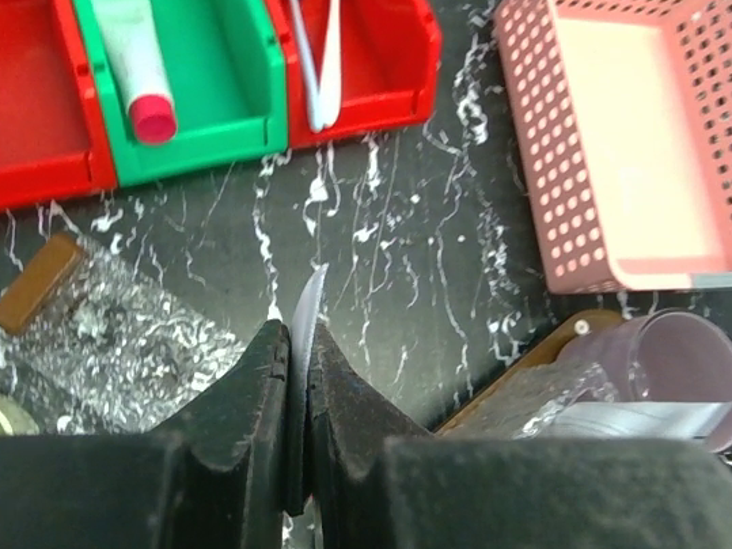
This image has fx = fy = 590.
**distance from camera to point (45, 276)?**
299 millimeters.

**Point (203, 295) to point (124, 419), how far?**
110 millimeters.

**From where this photo was taken, how far away is point (308, 163)?**
454 millimeters.

**I want to know how far point (167, 404) is from point (374, 371).**
160 millimeters.

**Which lies at the greater depth: point (203, 295) or point (538, 286)?**
Point (538, 286).

**I want to know how far point (124, 419) is from the camera.**
316 millimeters.

